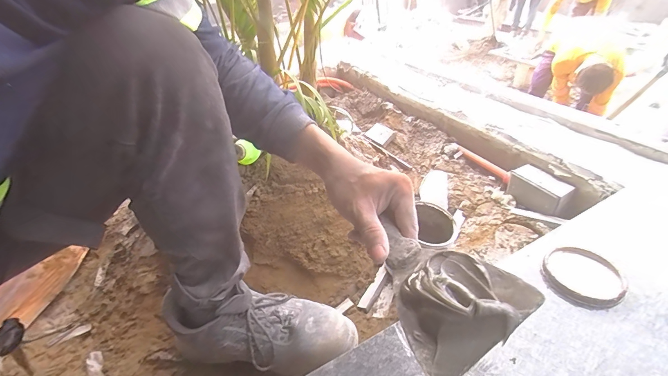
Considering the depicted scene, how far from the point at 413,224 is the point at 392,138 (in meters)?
0.83

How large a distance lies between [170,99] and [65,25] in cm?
7.2

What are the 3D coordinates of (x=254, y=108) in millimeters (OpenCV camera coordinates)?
(-95, -95, 374)

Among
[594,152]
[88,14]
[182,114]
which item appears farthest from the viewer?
[594,152]

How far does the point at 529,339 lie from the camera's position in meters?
0.35

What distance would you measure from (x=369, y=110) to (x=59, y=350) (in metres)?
1.12

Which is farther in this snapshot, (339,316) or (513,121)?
(513,121)

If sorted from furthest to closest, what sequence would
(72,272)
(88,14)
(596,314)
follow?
(72,272)
(596,314)
(88,14)

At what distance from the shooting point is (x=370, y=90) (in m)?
1.30

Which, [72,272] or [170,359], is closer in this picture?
[170,359]

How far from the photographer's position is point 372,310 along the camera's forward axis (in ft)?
1.80

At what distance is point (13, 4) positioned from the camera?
0.566 feet

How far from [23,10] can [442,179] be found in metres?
0.83

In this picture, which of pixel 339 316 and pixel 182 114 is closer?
pixel 182 114

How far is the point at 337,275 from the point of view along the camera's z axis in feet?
2.00

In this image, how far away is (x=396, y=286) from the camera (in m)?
0.27

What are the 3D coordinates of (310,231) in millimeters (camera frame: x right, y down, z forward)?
(-48, 87, 632)

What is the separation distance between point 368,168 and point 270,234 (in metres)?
0.36

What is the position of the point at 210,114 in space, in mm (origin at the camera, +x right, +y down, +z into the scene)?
(-113, -67, 286)

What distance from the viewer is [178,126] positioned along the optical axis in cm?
26.4

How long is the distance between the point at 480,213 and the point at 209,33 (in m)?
0.67

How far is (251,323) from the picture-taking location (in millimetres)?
453

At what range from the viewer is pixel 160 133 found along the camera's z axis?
0.848 feet
